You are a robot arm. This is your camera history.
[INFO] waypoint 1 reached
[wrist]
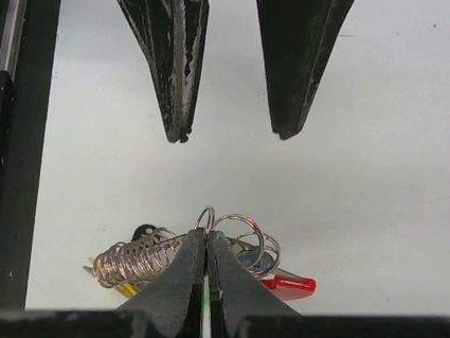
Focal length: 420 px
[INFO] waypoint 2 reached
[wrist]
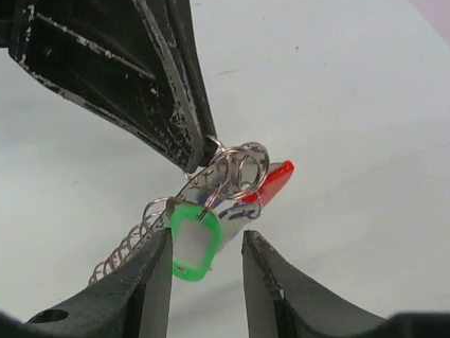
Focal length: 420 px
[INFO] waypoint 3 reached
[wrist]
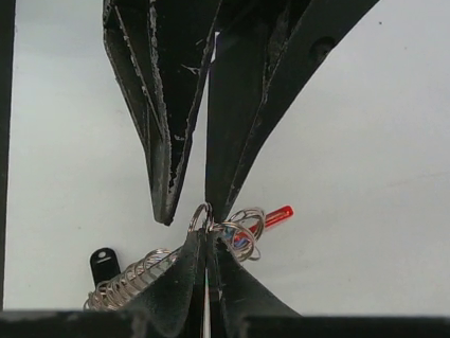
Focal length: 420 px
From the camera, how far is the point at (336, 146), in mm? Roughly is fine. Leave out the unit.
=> 458
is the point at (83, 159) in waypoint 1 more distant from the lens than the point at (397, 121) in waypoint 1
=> no
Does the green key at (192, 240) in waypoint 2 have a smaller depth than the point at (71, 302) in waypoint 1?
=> yes
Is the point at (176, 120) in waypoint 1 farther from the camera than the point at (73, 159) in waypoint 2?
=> no
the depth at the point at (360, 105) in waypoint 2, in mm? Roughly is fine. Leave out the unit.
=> 565
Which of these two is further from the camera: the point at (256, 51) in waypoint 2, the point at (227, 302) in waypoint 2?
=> point at (256, 51) in waypoint 2
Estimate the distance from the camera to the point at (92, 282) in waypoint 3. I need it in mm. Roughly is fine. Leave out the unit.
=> 328
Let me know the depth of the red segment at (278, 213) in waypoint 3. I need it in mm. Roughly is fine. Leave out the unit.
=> 404
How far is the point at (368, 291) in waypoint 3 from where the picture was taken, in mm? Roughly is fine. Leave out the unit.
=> 397
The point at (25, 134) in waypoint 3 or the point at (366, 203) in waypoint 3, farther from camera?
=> point at (366, 203) in waypoint 3
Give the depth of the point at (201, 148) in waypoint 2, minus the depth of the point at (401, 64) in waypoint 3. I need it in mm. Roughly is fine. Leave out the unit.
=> -382
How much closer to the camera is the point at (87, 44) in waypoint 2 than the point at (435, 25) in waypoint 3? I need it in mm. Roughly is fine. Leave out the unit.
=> 430
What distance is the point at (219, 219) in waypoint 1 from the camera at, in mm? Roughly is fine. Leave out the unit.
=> 367
